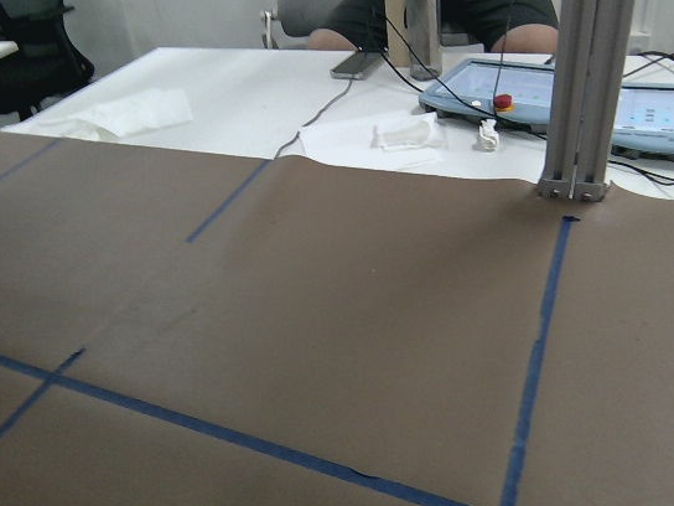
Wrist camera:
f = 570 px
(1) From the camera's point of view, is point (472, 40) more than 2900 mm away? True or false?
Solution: false
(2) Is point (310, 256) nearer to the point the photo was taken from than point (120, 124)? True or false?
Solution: true
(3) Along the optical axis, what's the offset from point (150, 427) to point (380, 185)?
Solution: Around 239 mm deeper.
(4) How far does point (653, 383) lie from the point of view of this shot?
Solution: It's roughly 432 mm from the lens.
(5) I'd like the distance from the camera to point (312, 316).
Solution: It's roughly 542 mm from the lens.
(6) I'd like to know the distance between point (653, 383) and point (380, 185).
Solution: Best guess: 379 mm.
